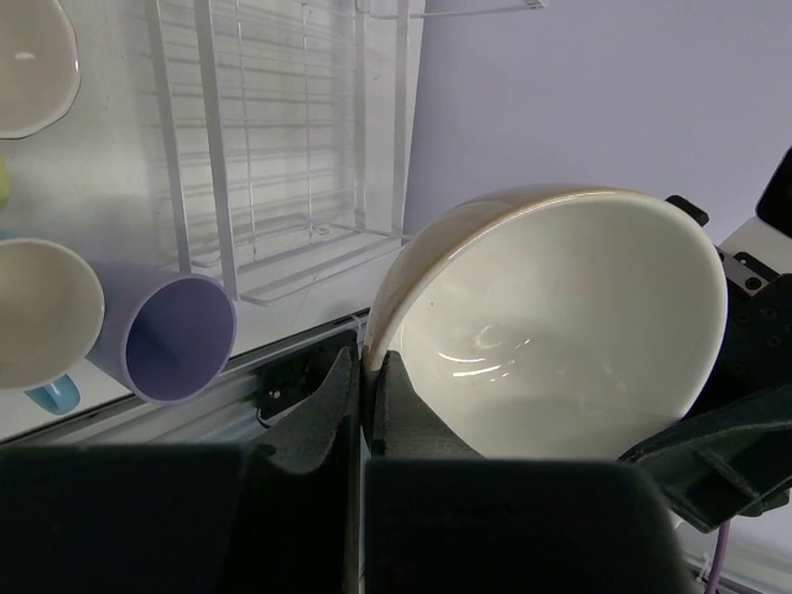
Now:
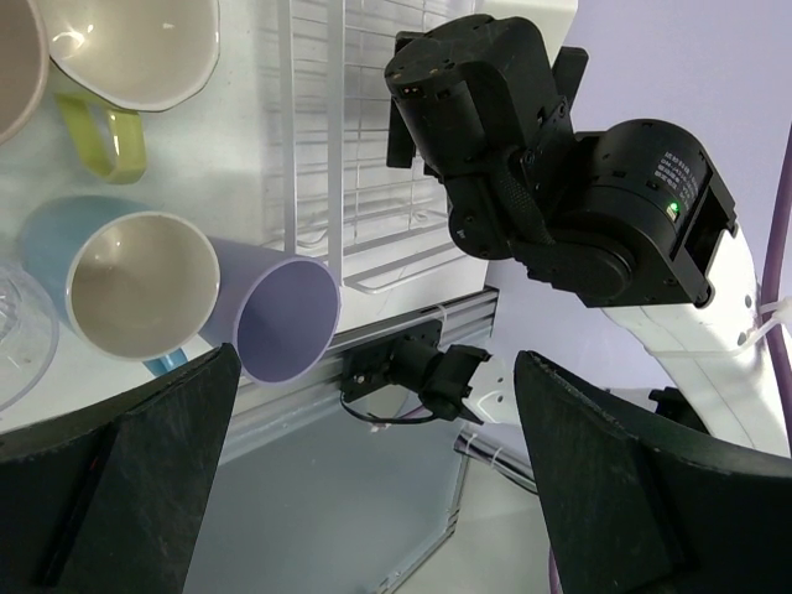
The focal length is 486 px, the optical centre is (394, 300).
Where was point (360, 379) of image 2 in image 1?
[276, 394]
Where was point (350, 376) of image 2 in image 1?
[265, 393]
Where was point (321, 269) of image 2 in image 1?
[211, 285]
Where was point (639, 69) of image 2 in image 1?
[512, 85]
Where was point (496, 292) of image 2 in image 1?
hidden
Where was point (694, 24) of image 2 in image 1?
[554, 45]
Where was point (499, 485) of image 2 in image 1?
hidden
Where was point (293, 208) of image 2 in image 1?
[184, 229]
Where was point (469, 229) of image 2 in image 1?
moved
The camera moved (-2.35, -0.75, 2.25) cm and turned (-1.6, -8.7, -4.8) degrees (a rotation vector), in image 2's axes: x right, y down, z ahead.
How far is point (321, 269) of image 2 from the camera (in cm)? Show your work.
Same point in image 1: (211, 285)
Lens distortion: small
Corrected for the turn = (211, 285) rotated by (1.6, 8.7, 4.8) degrees = (293, 261)
Parallax in x = 293 - 321 = -28 px
Pixels from centre = 293 - 394 = -101 px
Depth = (focal length * move right - pixels from centre * move ahead) / parallax = (486 * (-2.35) - (-101) * 2.25) / (-28) = (-1142.1 - (-227.25)) / (-28) = -914.85 / (-28) = 32.7 cm
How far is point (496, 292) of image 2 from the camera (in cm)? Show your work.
Same point in image 1: hidden, so can't triangulate
Depth ~ 86.5 cm
